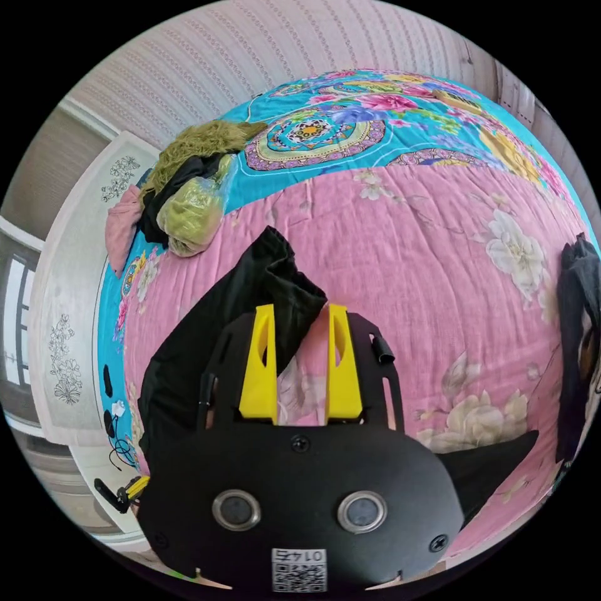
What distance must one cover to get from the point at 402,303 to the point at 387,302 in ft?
0.06

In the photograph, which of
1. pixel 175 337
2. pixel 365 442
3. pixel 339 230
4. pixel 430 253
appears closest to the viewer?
pixel 365 442

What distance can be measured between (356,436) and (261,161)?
0.46m

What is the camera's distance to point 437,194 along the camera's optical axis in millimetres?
170

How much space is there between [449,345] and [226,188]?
46.6 centimetres

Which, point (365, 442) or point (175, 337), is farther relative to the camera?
point (175, 337)

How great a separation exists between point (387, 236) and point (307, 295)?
0.12 metres

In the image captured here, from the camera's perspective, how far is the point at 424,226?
0.561 ft

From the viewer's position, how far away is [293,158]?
0.27 meters

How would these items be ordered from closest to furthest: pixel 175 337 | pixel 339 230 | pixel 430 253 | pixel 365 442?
pixel 365 442
pixel 430 253
pixel 339 230
pixel 175 337

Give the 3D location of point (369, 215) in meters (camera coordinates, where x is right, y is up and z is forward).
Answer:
(0.092, 0.117, 0.199)

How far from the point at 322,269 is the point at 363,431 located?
0.18 m

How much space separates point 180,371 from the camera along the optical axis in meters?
0.25

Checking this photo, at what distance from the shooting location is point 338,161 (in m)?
0.24

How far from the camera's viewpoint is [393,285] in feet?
0.57

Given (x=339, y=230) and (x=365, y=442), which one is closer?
(x=365, y=442)

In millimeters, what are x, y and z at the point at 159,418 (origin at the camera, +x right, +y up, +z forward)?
(-286, -231, 251)

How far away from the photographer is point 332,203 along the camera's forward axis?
0.724 feet

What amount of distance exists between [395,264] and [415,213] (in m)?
0.08

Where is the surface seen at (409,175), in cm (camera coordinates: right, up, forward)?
(17.0, 20.0, 19.1)

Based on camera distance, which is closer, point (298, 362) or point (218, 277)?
point (298, 362)

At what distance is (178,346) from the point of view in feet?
0.86

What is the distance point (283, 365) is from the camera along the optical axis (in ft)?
0.65
